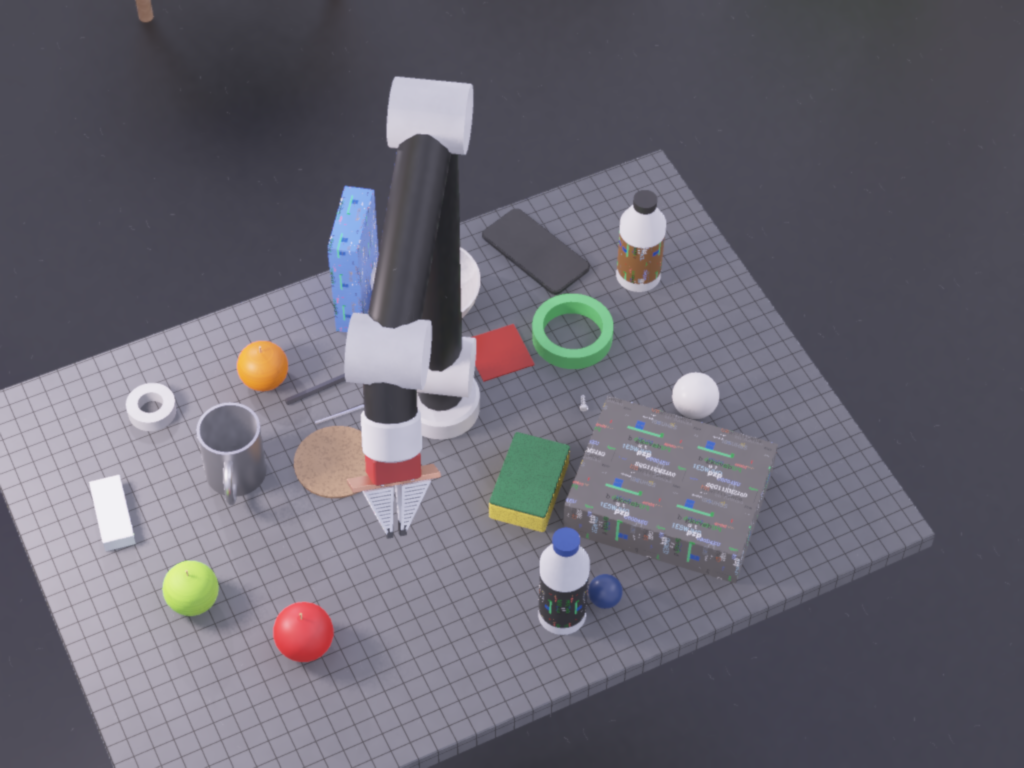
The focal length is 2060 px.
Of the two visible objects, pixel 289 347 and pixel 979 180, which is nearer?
pixel 289 347

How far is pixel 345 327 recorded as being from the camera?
260.4 centimetres

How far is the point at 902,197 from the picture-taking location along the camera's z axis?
3.789 meters

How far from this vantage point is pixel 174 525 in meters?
2.442

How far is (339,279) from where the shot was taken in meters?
2.526

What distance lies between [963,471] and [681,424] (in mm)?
1125

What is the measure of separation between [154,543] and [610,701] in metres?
0.994

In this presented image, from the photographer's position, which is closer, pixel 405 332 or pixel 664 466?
pixel 405 332

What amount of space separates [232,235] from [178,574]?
1474mm

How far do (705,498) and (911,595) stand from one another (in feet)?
3.309

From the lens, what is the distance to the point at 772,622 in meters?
3.264

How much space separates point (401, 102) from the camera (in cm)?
208.1

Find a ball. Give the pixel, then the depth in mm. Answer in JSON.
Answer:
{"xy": [605, 591], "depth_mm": 2351}

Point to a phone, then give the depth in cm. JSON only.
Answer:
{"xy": [536, 251], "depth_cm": 268.3}

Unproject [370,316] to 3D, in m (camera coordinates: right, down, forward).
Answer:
(-0.144, -0.069, 2.099)

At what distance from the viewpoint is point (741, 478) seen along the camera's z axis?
2415mm

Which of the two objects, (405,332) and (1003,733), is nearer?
(405,332)

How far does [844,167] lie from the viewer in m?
3.831

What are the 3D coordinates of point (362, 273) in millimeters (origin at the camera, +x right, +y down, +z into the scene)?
(-184, -136, 2536)
